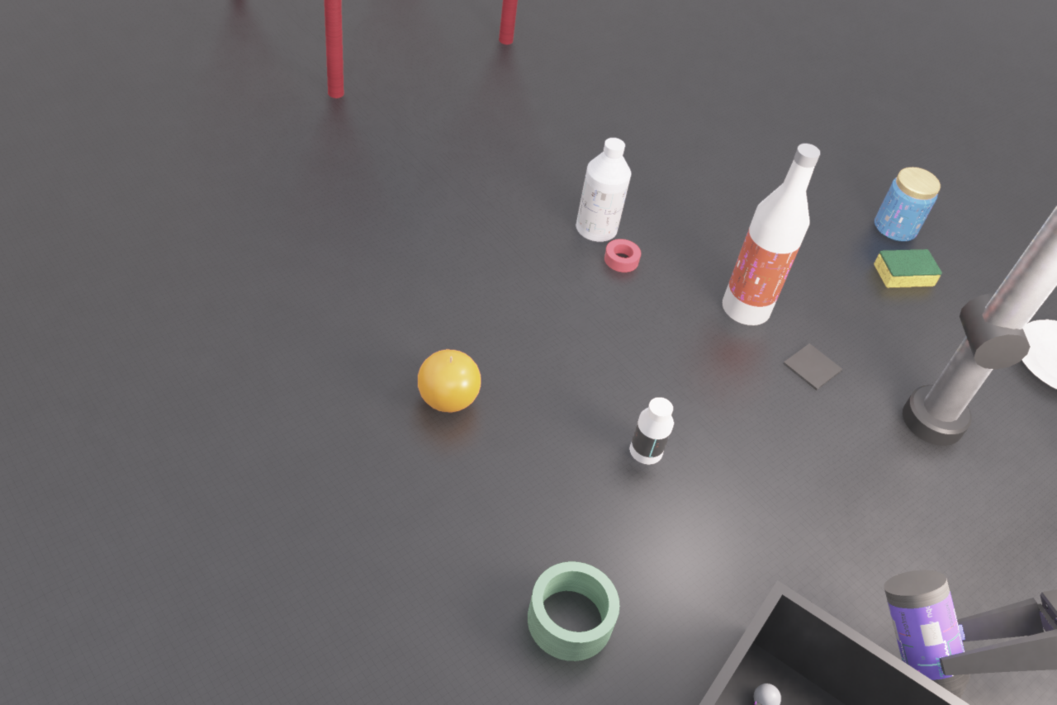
Which is the far one, the bottle near (652, 432) or the sponge near (907, 268)? Reply in plain English.
Comparing how far the bottle near (652, 432) and the sponge near (907, 268) are from the camera, the farther is the sponge.
How far into the scene is the ball near (767, 694), counting from the camera in metres? Reply in plain English.
The ball near (767, 694) is at a depth of 1.11 m.
Need the closer of pixel (475, 295) and pixel (855, 650) to the camera. Reply in plain English.
In this photo, of pixel (475, 295) and pixel (855, 650), the one closer to the camera is pixel (855, 650).
